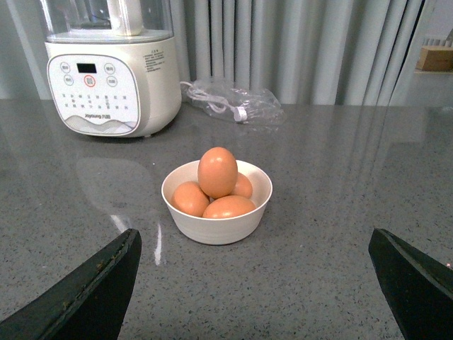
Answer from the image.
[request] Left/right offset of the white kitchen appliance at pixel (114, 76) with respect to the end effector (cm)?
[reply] 18.2 cm to the left
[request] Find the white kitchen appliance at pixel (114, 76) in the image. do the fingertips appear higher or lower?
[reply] lower
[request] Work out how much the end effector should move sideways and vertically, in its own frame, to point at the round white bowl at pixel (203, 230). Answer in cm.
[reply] 3.1 cm to the left / 11.5 cm down
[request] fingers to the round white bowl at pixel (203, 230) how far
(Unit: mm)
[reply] approx. 178 mm
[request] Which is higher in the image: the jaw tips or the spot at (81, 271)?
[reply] the jaw tips
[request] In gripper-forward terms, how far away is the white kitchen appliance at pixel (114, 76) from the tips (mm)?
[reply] approx. 370 mm
